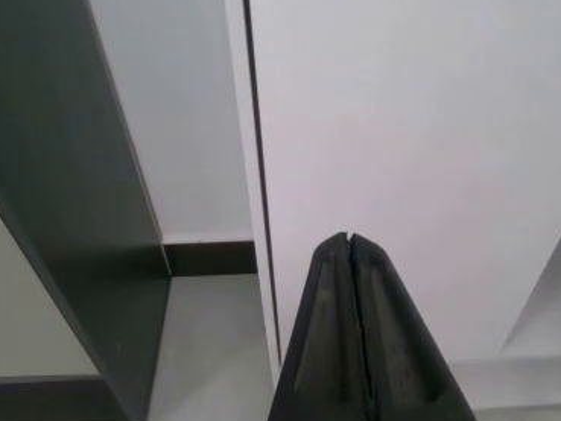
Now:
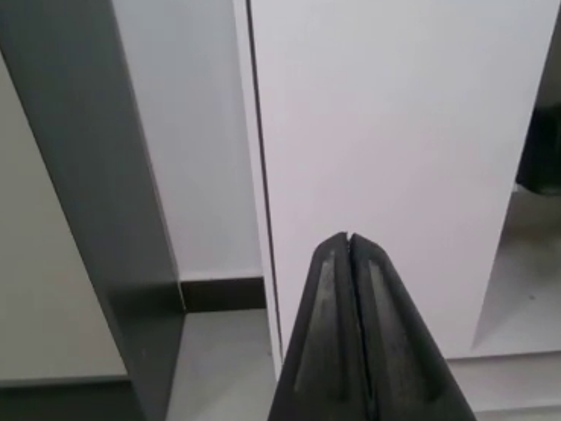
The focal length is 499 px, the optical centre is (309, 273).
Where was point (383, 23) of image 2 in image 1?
out of view
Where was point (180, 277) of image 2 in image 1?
[163, 240]
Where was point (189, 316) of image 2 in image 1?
[175, 281]
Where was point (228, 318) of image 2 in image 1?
[220, 283]
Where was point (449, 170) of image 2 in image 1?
[510, 163]
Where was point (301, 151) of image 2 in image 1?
[314, 134]
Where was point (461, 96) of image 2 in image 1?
[545, 66]
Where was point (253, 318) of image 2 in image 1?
[248, 283]
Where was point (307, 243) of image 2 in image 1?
[316, 244]
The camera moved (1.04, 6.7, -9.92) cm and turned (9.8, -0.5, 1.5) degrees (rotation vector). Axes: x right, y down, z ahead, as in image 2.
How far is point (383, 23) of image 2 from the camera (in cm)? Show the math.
In image 1: out of view, so can't triangulate
Depth by eye ≈ 33.9 cm
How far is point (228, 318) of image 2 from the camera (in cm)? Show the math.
In image 1: (220, 283)
Lens distortion: small
Without the rotation = (220, 283) rotated by (-9.8, 0.5, -1.5) degrees = (224, 372)
Parallax in y = 372 - 318 = 54 px
Pixels from centre = 372 - 273 = 99 px
Depth = (focal length · move down - pixels from centre · move ahead) / parallax = (499 · 6.7 - 99 · (-9.92)) / 54 = (3343.3 - (-982.08)) / 54 = 4325.38 / 54 = 80.1 cm
